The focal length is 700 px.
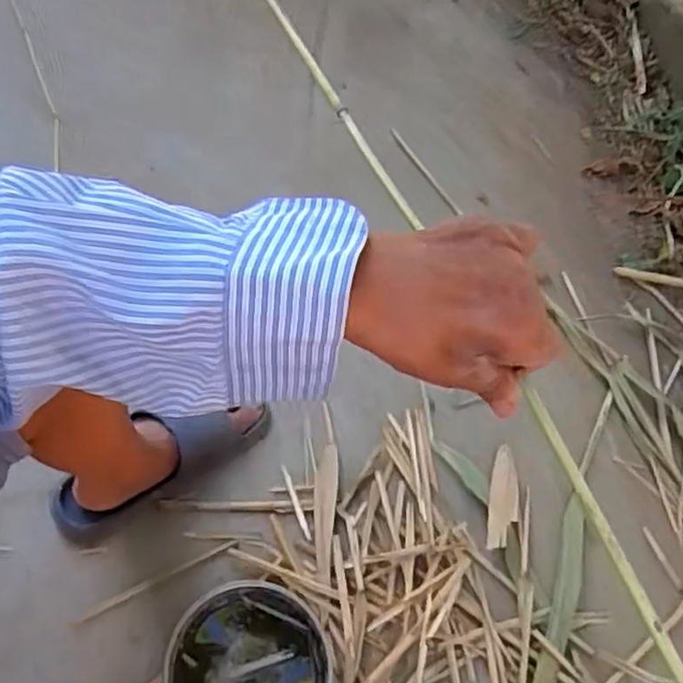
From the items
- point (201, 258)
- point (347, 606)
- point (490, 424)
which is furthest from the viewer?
point (490, 424)

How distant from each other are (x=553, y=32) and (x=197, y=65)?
2.021 feet

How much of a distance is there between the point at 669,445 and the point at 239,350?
72.9cm

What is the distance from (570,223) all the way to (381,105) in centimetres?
35.8

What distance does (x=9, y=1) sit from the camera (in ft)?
3.748

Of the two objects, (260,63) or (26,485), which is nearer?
(26,485)

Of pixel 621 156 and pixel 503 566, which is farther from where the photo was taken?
pixel 621 156

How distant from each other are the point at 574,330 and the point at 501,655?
429mm

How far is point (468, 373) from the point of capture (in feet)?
1.179

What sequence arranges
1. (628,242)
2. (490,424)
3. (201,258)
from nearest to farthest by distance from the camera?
(201,258) → (490,424) → (628,242)

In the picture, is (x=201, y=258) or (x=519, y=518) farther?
(x=519, y=518)

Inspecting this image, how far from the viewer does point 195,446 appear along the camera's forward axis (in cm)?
83.9

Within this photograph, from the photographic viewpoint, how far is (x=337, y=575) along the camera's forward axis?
783 mm

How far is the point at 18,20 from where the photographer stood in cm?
113.2

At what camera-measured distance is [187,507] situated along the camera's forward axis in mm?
811

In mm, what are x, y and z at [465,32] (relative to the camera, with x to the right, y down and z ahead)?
(213, -539, 1226)

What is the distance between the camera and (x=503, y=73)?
3.842 ft

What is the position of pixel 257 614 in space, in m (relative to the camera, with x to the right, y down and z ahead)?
(-0.092, 0.294, 0.750)

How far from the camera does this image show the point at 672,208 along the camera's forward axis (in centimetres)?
105.8

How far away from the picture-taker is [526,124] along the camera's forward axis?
1.136 m

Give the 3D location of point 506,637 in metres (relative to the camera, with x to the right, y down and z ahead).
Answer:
(0.178, 0.322, 0.778)

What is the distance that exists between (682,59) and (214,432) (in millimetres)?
940

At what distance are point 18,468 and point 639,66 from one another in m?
1.124
